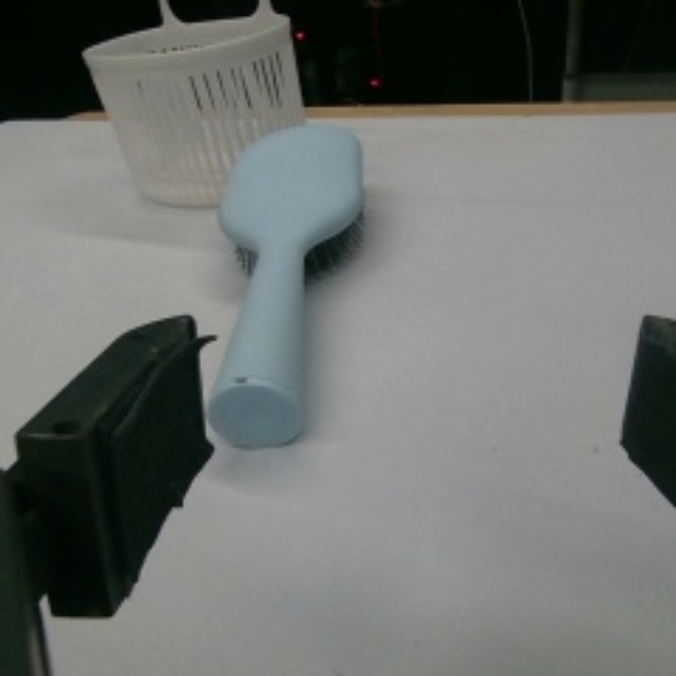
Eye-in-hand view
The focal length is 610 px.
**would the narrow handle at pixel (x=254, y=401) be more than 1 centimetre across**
yes

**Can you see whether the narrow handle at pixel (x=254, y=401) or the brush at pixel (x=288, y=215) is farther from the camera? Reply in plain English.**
Between the narrow handle at pixel (x=254, y=401) and the brush at pixel (x=288, y=215), the one lying at greater depth is the brush.

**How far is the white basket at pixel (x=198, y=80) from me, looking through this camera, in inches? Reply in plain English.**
The distance from the camera to the white basket at pixel (x=198, y=80) is 13.4 inches.

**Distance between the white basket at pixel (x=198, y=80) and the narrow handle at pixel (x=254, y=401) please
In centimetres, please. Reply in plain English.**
The vector from the white basket at pixel (x=198, y=80) to the narrow handle at pixel (x=254, y=401) has a length of 22.8 centimetres.

